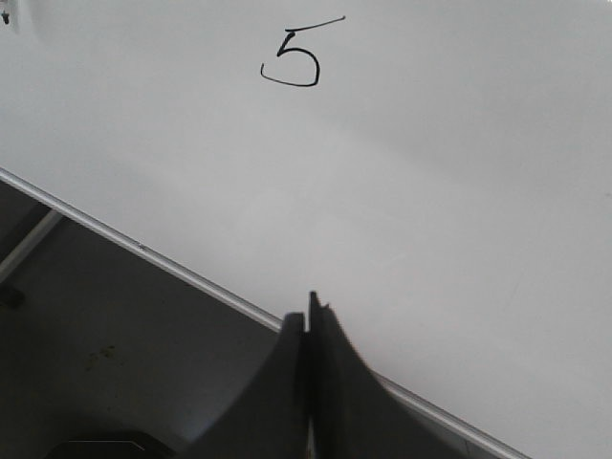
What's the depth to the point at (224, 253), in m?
I'd estimate 0.485 meters.
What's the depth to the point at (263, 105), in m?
I'd estimate 0.397 meters.
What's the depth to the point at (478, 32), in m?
I'd estimate 0.309 meters.
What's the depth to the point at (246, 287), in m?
I'd estimate 0.492 meters.
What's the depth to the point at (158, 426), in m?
I'd estimate 1.077 meters.
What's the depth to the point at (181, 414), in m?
I'd estimate 1.089 meters.
